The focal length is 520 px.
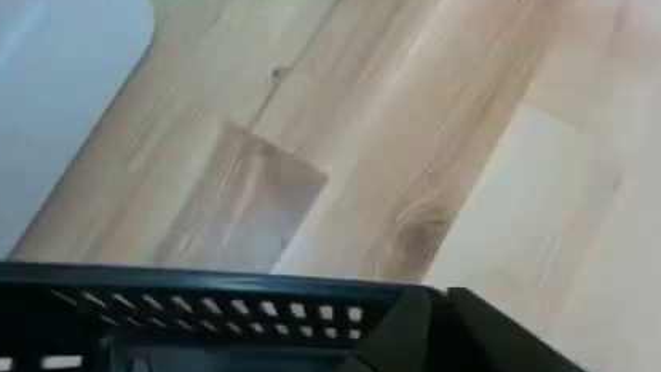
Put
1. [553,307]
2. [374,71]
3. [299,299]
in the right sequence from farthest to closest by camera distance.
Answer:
[374,71]
[553,307]
[299,299]

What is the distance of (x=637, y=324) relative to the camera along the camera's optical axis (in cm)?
15.3

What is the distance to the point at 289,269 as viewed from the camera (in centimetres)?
16.4

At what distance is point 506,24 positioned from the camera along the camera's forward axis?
0.19 meters

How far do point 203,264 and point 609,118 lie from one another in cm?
14.6

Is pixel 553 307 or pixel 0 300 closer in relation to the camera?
pixel 0 300

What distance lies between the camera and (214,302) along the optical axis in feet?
0.40

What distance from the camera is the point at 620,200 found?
6.51 inches

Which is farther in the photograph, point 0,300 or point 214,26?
point 214,26

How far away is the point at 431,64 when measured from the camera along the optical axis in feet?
0.60

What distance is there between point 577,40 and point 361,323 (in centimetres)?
13.3

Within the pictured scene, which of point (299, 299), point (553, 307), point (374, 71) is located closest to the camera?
point (299, 299)

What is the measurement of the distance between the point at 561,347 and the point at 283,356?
0.283ft

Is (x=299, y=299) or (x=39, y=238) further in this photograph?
(x=39, y=238)

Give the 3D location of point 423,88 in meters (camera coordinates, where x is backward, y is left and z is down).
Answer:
(-0.181, -0.033, -0.034)

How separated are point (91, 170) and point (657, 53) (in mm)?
202

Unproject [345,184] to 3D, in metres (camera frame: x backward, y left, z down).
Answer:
(-0.172, -0.005, 0.000)

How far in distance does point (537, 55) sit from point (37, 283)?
6.56 inches

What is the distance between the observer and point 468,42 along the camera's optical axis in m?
0.19

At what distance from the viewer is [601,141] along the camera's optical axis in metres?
0.17

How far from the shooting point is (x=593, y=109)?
176 mm

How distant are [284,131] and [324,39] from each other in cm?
3.8

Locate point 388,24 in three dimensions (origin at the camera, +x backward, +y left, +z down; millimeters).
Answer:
(-189, -21, -58)
